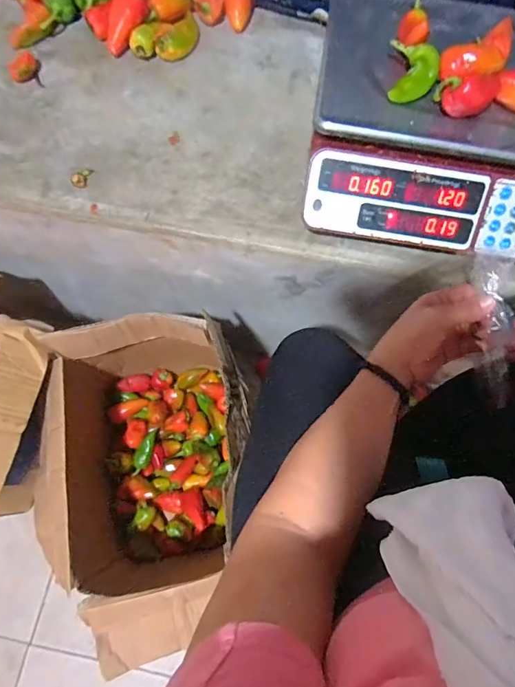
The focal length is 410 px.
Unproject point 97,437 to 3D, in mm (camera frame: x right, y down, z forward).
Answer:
(-314, 186, 805)

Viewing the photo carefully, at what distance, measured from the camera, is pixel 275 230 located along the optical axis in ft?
1.792

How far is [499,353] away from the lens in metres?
0.386

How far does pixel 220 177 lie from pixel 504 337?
1.322ft

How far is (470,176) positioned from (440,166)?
3.7cm

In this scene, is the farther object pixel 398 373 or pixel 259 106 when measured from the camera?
pixel 259 106

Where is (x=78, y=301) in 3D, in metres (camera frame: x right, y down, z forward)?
(-0.351, -0.081, 0.823)

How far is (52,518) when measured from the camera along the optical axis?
605 mm

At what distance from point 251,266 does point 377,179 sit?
0.667ft

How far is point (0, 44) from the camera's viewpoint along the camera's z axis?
0.623 meters

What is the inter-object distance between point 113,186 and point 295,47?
373 mm

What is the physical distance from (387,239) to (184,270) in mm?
298

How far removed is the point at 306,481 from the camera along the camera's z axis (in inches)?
12.87

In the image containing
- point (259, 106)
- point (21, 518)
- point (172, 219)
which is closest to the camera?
point (172, 219)

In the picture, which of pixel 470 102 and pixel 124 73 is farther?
pixel 124 73

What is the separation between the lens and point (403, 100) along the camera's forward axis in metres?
0.466

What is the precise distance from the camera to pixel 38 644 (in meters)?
0.799

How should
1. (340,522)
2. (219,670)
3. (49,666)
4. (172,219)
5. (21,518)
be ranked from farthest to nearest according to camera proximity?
(21,518)
(49,666)
(172,219)
(340,522)
(219,670)

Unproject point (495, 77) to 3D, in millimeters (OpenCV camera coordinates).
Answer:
(257, -285, 447)

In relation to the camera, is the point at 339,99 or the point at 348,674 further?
the point at 339,99

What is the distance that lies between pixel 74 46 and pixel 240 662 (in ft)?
2.515

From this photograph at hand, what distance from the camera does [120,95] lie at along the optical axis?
0.608 m

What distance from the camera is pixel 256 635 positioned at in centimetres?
19.8
